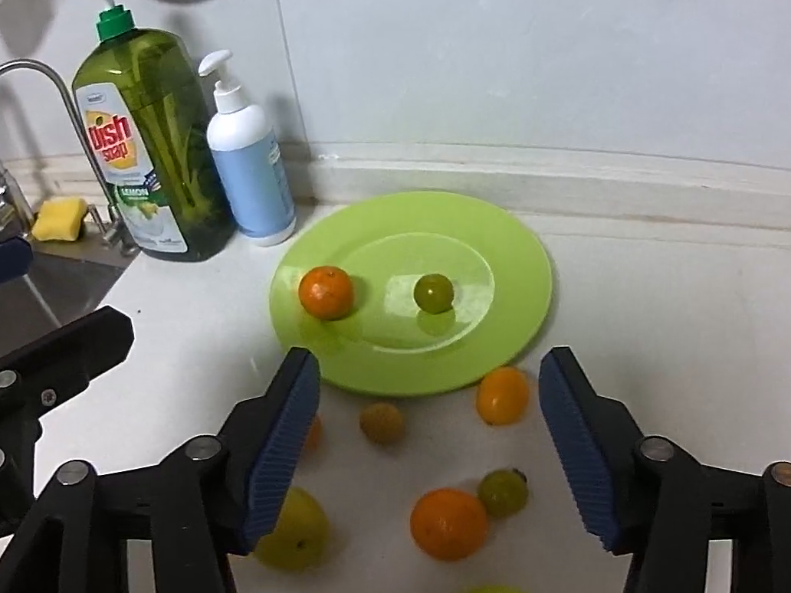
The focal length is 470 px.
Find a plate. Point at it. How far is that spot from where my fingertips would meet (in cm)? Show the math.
Where the fingertips would meet: pixel (432, 358), depth ≈ 12.9 cm
Plate: pixel (385, 350), depth ≈ 32.7 cm
Forward = object depth - fingertip depth = 32.7 - 12.9 = 19.8 cm
Right of the fingertips ≈ -3.1 cm
Down from the fingertips ≈ 5.0 cm
Distance = sqrt(forward^2 + right^2 + down^2) = sqrt(19.8^2 + (-3.1)^2 + 5.0^2) = 20.7 cm
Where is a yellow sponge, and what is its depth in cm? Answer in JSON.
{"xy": [58, 222], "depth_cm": 49.6}
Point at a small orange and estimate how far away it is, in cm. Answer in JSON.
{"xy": [450, 523], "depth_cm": 20.1}
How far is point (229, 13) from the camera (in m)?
0.386
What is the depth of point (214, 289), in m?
0.396
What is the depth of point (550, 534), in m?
0.219
